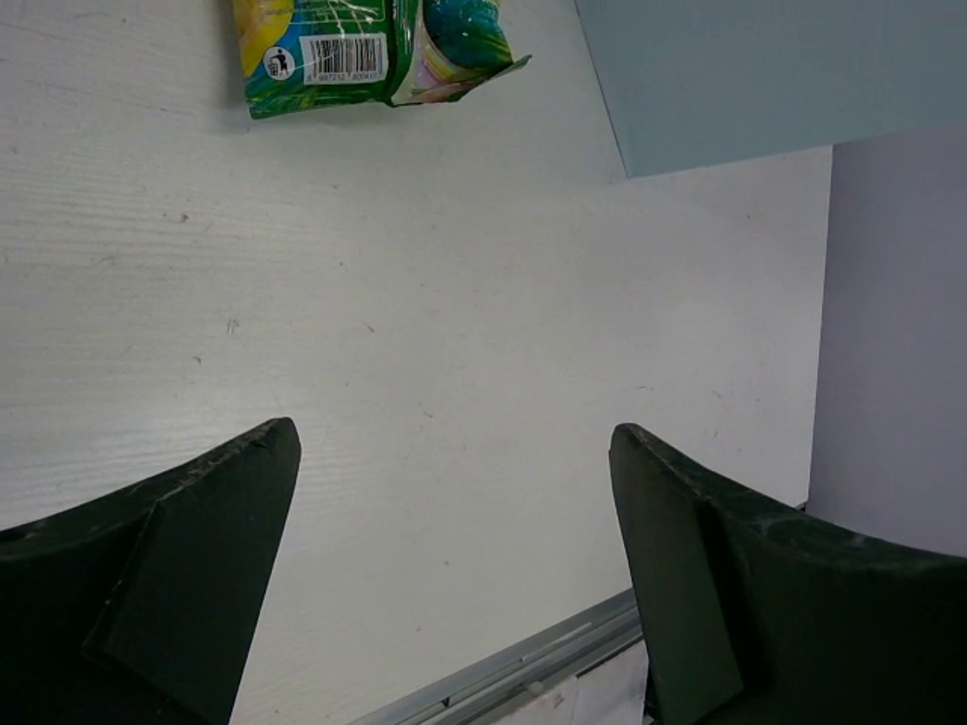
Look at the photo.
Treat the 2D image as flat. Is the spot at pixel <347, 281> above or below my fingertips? above
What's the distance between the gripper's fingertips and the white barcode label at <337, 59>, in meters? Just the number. 0.165
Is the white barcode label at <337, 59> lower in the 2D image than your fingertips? no
